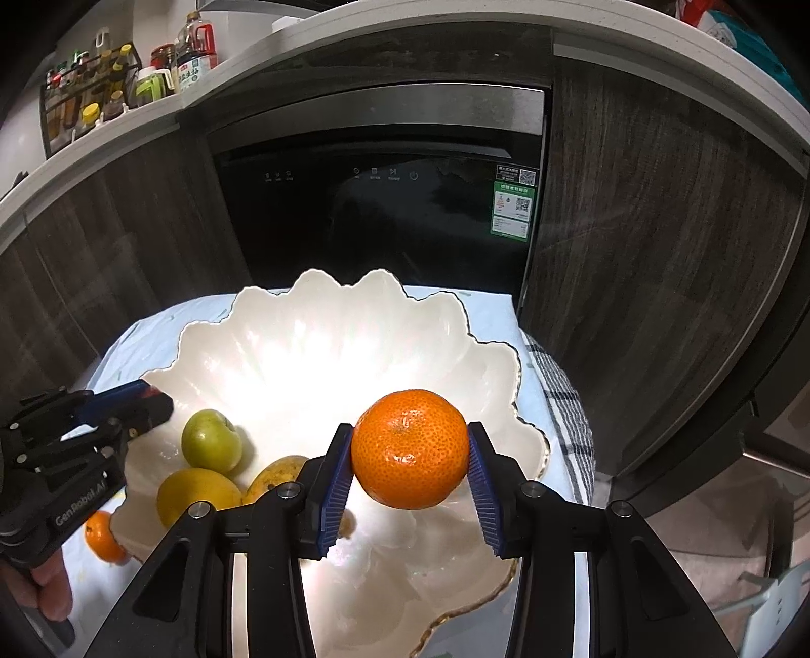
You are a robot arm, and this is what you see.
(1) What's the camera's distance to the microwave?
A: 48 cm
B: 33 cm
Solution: B: 33 cm
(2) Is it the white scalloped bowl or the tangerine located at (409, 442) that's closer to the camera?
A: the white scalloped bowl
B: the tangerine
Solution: B: the tangerine
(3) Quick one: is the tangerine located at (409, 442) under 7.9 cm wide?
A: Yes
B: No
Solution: A: Yes
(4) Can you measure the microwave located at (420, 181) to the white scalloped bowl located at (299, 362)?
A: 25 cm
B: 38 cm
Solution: A: 25 cm
